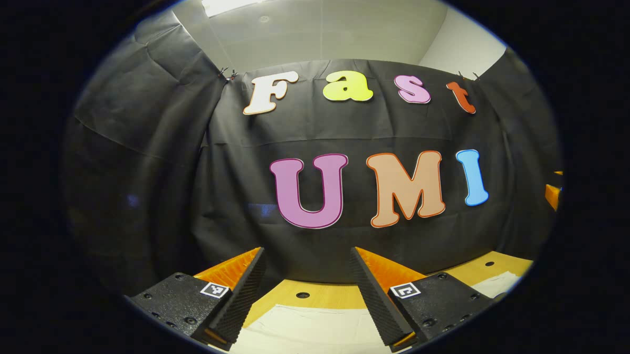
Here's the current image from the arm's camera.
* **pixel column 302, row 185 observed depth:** 633 mm.
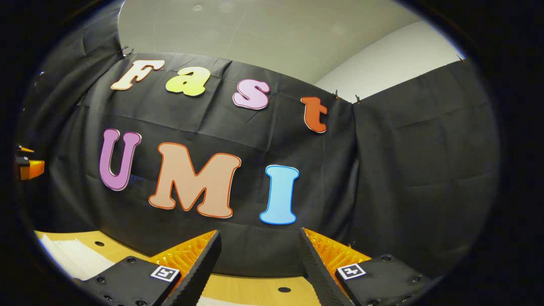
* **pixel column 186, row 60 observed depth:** 703 mm.
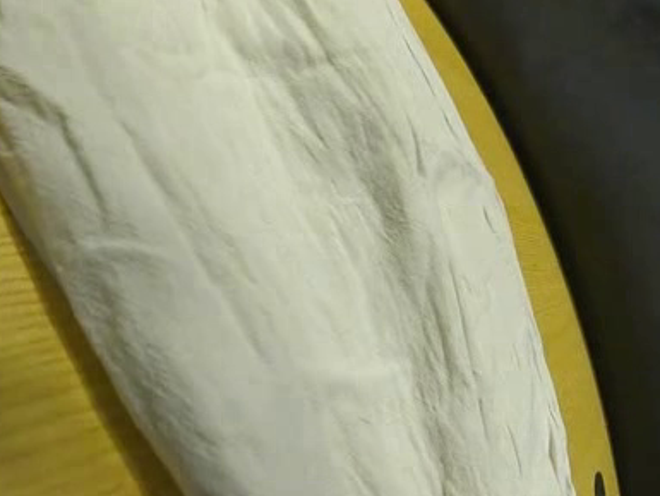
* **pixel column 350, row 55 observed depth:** 237 mm.
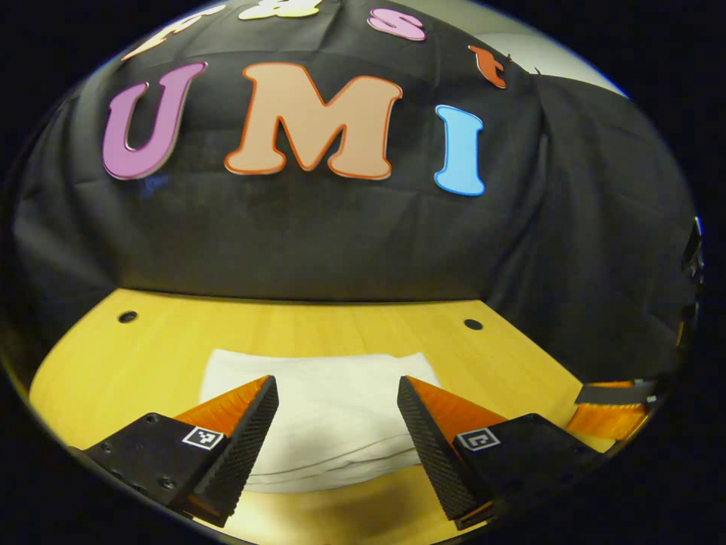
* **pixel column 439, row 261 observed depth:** 609 mm.
